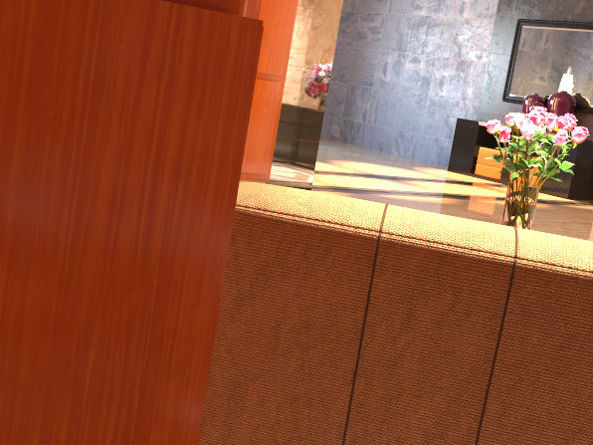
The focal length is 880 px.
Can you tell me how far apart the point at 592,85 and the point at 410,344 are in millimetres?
13222

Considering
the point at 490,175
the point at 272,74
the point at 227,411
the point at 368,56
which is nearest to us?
the point at 227,411

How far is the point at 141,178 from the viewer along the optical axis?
430 mm

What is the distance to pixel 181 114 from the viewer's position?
436 millimetres

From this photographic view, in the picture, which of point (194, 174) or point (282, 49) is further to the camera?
point (282, 49)

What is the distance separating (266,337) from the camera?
1.04m

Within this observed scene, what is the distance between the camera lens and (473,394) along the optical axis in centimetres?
101

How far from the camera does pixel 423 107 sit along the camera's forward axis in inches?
624

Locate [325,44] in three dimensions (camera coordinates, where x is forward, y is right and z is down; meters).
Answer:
(7.27, 0.24, -1.47)

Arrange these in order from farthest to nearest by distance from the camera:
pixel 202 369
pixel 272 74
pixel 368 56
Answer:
1. pixel 368 56
2. pixel 272 74
3. pixel 202 369

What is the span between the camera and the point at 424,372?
3.34 ft

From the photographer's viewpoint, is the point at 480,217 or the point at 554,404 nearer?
the point at 554,404

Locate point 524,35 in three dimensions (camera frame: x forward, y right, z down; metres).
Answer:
(14.23, 3.61, -2.98)

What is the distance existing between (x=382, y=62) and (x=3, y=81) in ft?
54.5

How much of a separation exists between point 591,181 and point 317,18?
723 cm

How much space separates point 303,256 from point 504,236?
0.73ft

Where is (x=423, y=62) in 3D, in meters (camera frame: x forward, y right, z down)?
(15.87, 2.26, -2.87)

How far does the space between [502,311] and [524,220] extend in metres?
2.63

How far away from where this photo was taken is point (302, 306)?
1021mm

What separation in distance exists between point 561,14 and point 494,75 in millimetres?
1445

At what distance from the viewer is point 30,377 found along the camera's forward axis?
0.42m

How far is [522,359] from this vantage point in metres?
0.99

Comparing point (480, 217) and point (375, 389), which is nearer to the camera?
point (375, 389)
